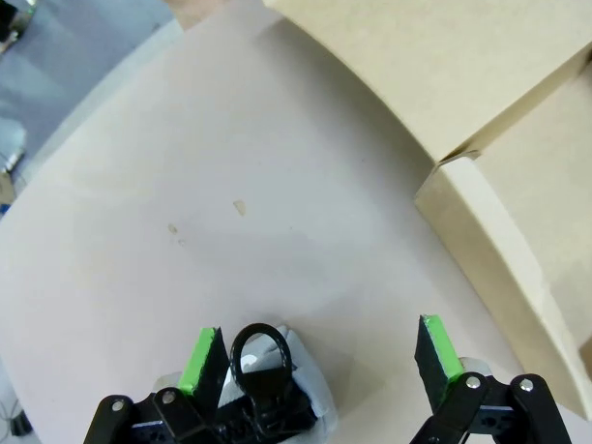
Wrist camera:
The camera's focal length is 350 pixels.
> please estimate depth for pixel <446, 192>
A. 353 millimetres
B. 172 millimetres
B.
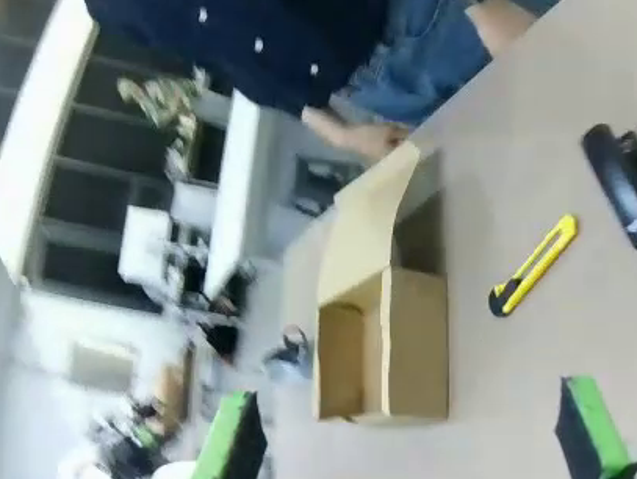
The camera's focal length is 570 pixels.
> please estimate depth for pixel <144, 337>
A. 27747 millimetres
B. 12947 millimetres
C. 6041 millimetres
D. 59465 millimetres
C.
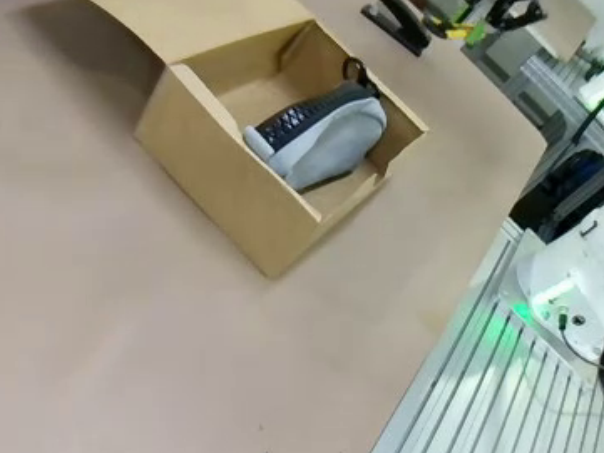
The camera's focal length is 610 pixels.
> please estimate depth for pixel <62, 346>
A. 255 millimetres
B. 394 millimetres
B.
